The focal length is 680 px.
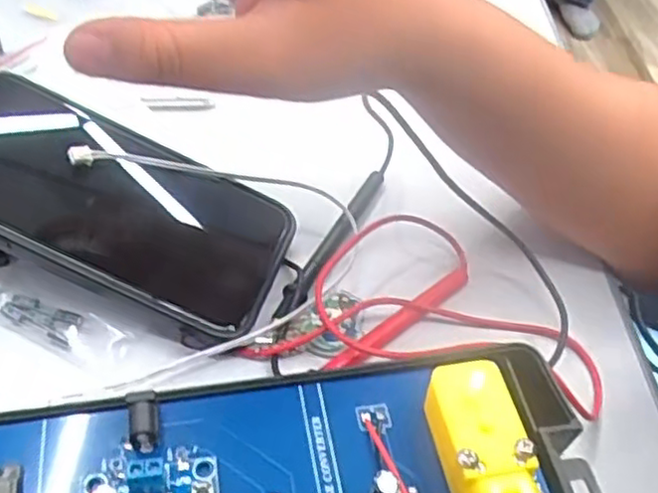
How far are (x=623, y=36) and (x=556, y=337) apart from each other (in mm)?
1446

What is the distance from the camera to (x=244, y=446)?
0.215 m

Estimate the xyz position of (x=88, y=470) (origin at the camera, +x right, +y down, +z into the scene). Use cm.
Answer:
(-7.2, 6.7, 20.5)

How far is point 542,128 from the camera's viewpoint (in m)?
0.263

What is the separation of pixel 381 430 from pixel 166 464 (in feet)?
0.225

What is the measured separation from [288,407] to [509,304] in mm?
128

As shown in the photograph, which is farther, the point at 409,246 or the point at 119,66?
the point at 409,246

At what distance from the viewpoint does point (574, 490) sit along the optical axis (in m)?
0.213

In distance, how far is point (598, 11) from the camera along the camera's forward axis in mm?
1525

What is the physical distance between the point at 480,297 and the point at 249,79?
15.9cm

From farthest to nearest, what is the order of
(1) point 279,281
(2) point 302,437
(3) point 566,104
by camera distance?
(1) point 279,281 → (3) point 566,104 → (2) point 302,437

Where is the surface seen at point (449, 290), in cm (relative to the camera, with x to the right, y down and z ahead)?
(5.4, 2.0, 30.9)

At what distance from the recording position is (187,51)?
0.632 ft

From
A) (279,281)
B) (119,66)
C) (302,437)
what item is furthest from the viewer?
(279,281)

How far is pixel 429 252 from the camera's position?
12.77 inches

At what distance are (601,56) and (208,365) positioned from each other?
1457mm

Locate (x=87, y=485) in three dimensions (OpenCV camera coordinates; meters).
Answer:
(-0.071, 0.071, 0.203)

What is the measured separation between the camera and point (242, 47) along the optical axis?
0.194 m

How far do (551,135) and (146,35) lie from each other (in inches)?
6.19

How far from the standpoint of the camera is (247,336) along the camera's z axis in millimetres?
272

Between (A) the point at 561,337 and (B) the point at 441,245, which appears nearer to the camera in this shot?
(A) the point at 561,337

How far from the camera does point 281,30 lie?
194mm

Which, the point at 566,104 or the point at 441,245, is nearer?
the point at 566,104
